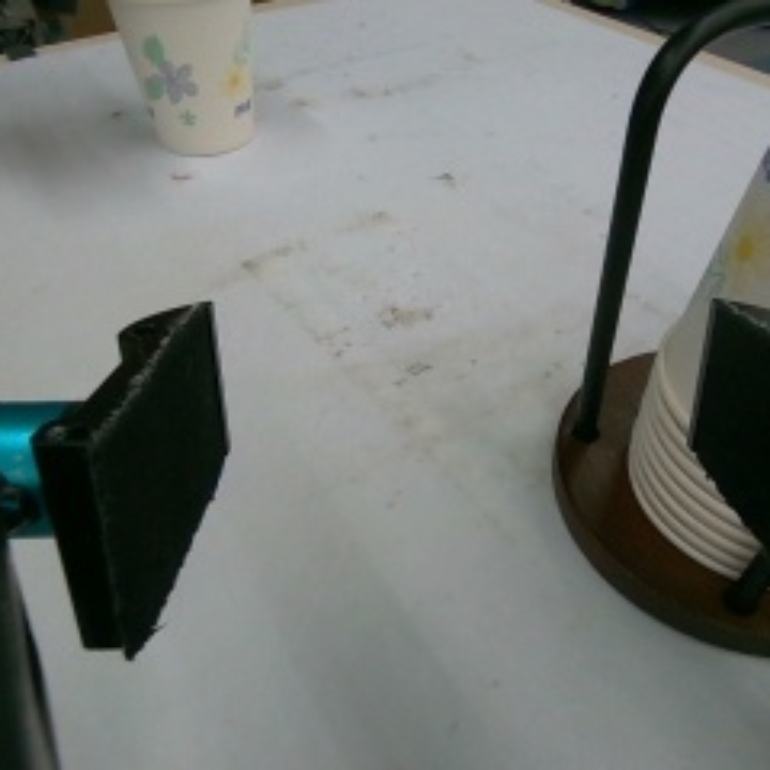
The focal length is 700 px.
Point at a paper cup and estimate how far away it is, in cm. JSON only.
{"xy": [184, 36], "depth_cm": 33.9}
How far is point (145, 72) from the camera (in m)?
0.355
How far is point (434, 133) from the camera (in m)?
0.398
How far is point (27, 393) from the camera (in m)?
0.248
